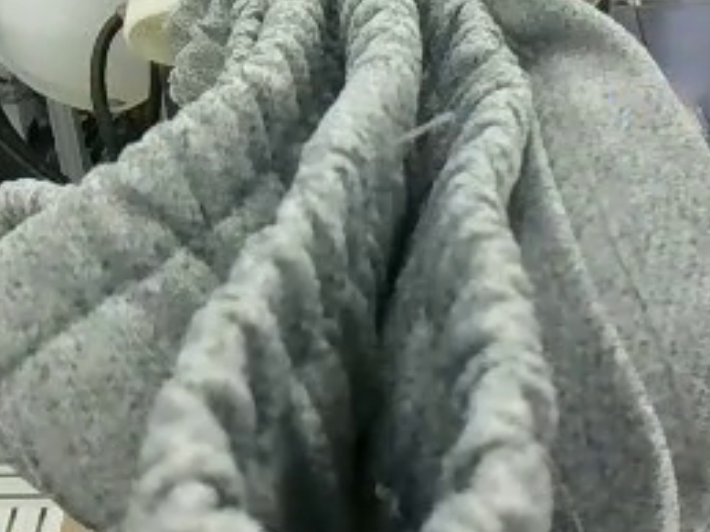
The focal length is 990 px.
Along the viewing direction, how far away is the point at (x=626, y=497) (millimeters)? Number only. 89
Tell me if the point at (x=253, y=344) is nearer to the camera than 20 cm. Yes.
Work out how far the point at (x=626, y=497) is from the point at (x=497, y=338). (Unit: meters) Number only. 0.020
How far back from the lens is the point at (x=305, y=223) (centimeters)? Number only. 9.2
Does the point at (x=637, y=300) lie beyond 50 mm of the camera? Yes.
